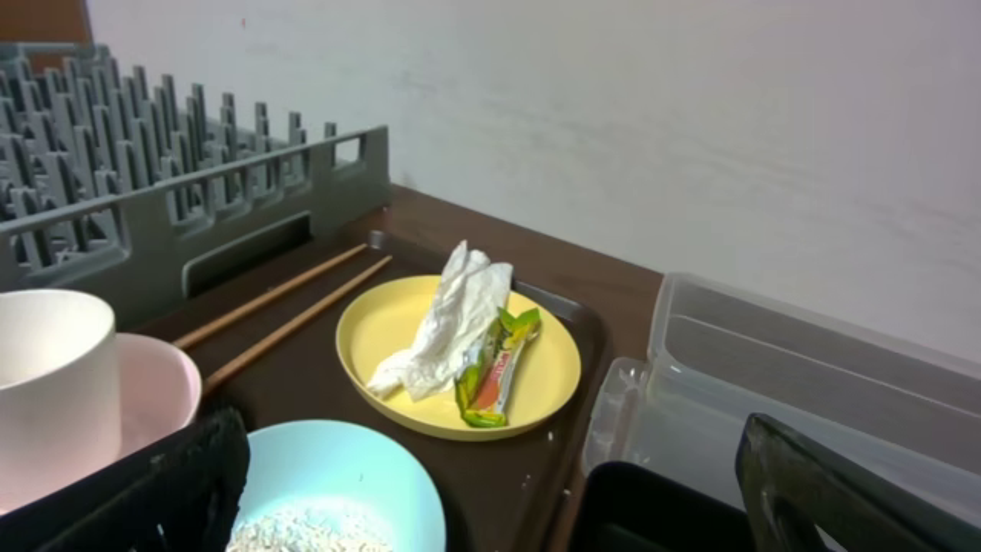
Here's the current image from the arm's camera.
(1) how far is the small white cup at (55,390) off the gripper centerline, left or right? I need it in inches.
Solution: left: 7.0 inches
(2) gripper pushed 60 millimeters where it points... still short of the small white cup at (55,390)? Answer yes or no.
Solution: yes
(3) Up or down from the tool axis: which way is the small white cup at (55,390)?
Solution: down
